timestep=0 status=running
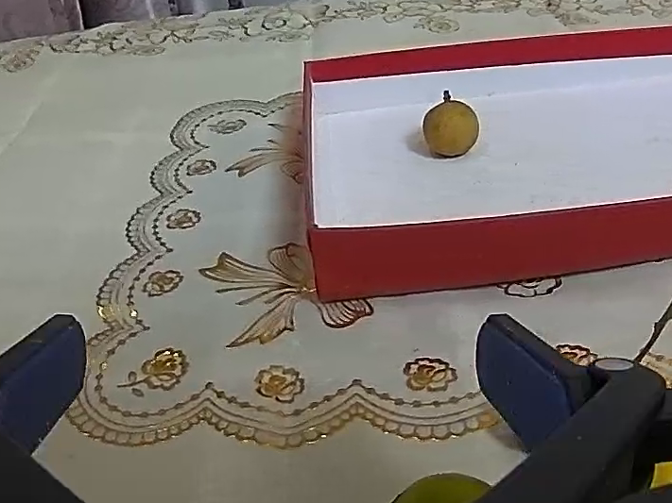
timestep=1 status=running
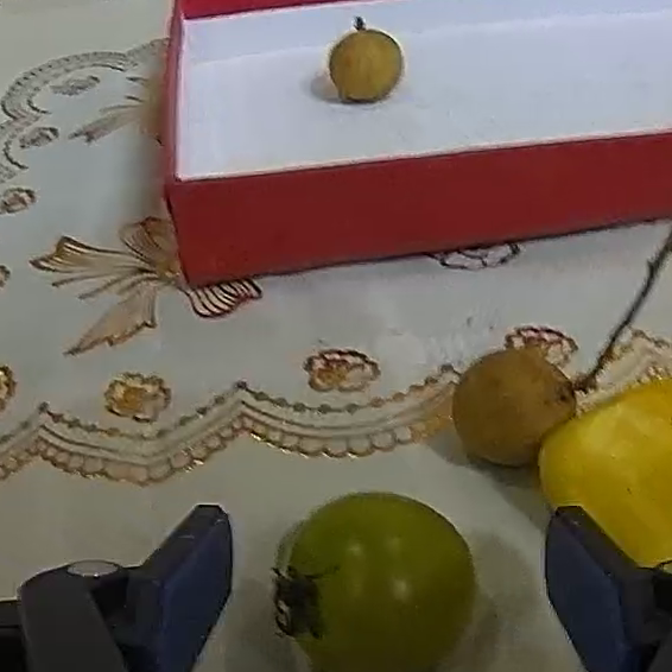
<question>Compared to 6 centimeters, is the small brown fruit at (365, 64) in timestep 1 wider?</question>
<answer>no</answer>
